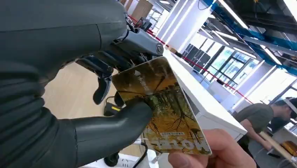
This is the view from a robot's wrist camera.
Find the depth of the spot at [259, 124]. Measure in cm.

168.1 centimetres

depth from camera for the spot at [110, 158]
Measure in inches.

14.1 inches

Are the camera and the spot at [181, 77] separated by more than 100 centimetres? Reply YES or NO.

NO

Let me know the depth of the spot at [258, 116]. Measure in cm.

168.5 centimetres

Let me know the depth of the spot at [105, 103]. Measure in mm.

611 millimetres

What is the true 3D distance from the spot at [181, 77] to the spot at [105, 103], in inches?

12.8 inches

